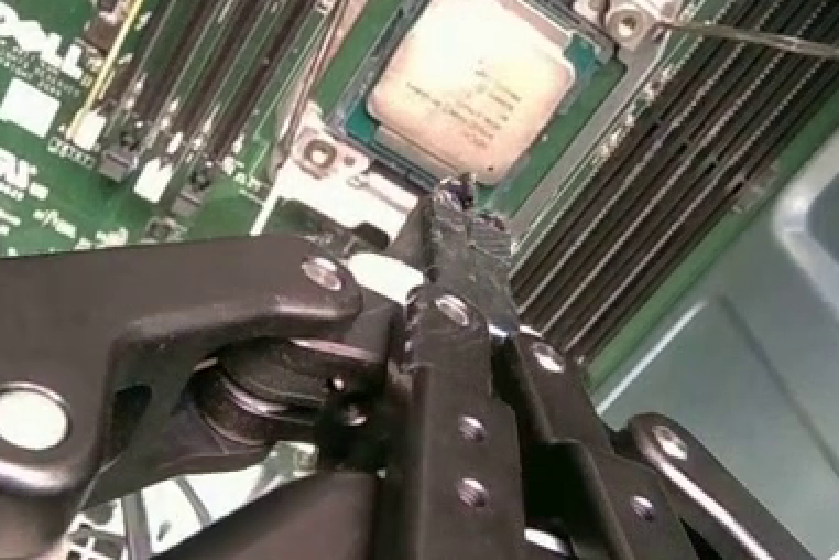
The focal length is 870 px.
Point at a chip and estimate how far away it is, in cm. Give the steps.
Position in the image: (472, 84)
Edges: (421, 159), (527, 7)
Apparent size = √((527 − 421)² + (159 − 7)²) = 185 px
Actual size ≈ 4.6 cm
Distance = focal length × actual size ÷ apparent size = 870 × 4.6 ÷ 185 = 21.6 cm
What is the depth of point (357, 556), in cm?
7.8
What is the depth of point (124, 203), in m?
0.245
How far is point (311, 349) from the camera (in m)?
0.109
